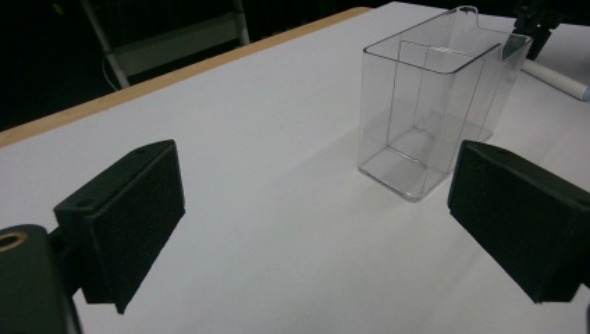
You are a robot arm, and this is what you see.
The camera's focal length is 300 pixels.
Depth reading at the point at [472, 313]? 6.4 in
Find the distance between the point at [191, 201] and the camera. 9.9 in
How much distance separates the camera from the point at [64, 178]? 11.5 in
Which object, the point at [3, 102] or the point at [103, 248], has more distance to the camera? the point at [3, 102]
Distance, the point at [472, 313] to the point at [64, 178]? 13.9 in
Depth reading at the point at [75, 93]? 63.0 in
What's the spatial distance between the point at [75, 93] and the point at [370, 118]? 74.1 in
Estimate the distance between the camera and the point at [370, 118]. 8.6 in
